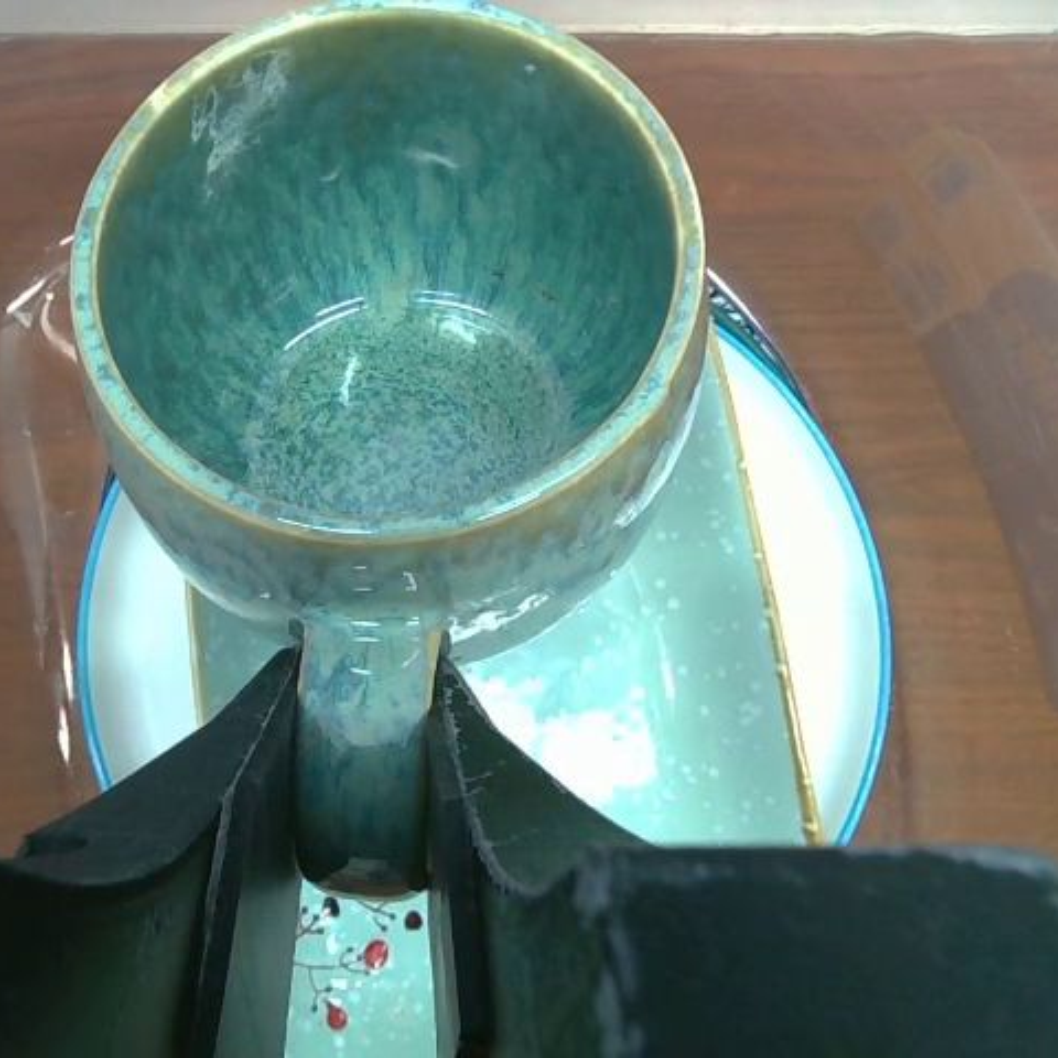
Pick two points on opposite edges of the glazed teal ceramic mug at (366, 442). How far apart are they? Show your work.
Actual size: about 8.5 cm
Endpoints: (160, 540), (705, 284)
Size in the image = sqrt((705 - 160)^2 + (540 - 284)^2) = 602 px
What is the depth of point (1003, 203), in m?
0.192
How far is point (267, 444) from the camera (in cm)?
17.1
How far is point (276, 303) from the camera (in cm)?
17.1
